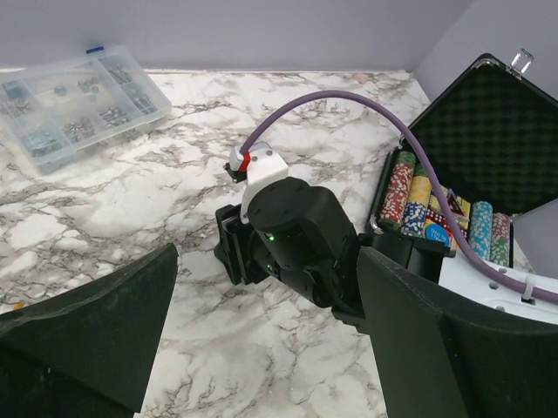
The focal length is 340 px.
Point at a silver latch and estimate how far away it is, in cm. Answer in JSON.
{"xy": [524, 58], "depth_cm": 50.1}
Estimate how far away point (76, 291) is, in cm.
9.5
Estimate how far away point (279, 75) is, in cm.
69.0
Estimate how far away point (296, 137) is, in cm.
63.2
